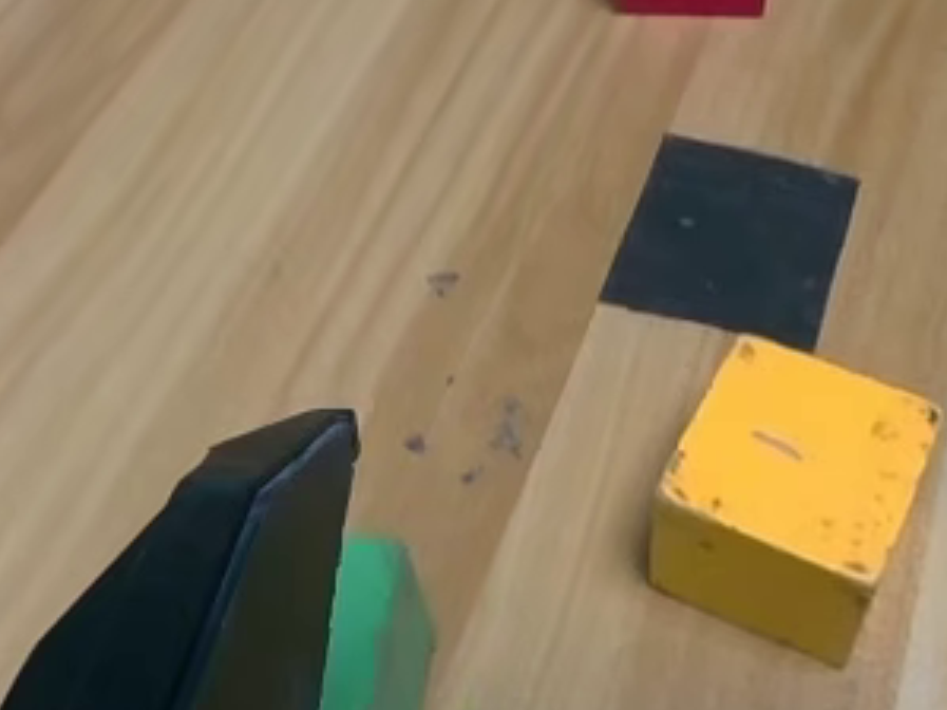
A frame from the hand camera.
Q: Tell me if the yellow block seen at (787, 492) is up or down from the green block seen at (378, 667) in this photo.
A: up
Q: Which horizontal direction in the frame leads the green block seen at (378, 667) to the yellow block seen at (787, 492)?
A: right
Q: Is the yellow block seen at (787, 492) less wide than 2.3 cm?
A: nope
